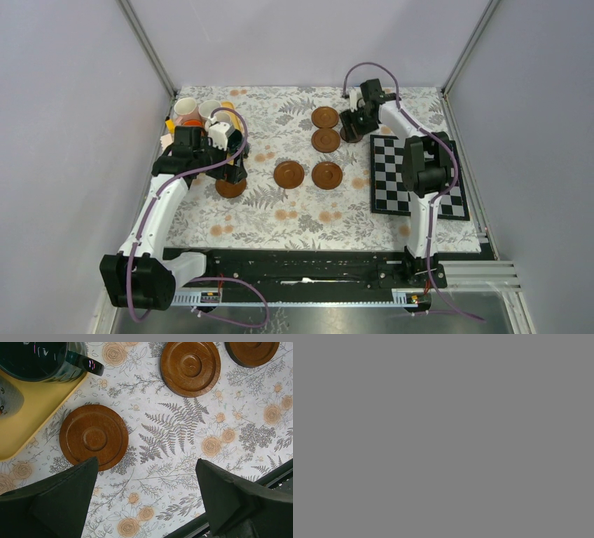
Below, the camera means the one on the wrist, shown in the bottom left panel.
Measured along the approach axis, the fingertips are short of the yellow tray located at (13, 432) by 10.2 centimetres.
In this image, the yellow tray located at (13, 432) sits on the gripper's left.
